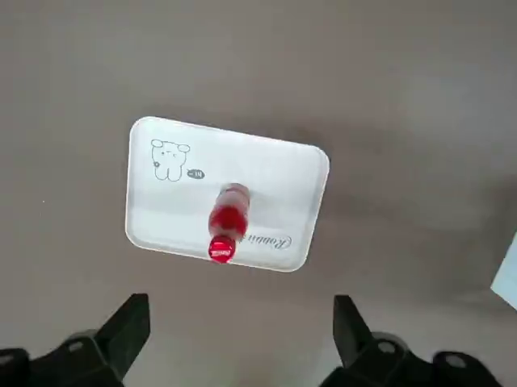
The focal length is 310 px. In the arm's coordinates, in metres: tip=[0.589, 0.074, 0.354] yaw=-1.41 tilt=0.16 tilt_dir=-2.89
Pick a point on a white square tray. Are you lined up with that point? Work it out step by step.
White square tray: at (153, 210)
Spot straight below the gripper: (254, 167)
Offset right in the image ≈ -0.168 m
Offset up in the image ≈ -0.072 m
Image right, in the arm's axes = (cos(yaw), sin(yaw)) = (cos(-1.41), sin(-1.41)) = (0.160, -0.987)
Image up, in the arm's axes = (-sin(yaw), cos(yaw)) = (0.987, 0.160)
Move = offset right · image right + offset up · image up = -0.168 · (0.160, -0.987) + (-0.072) · (0.987, 0.160) = (-0.098, 0.154) m
Goal = tip + move = (0.589, 0.074) + (-0.098, 0.154) = (0.491, 0.228) m
Distance to move = √((-0.098)² + 0.154²) = 0.183 m
Lined up (within 0.02 m)? 0.183 ≥ 0.02, so no
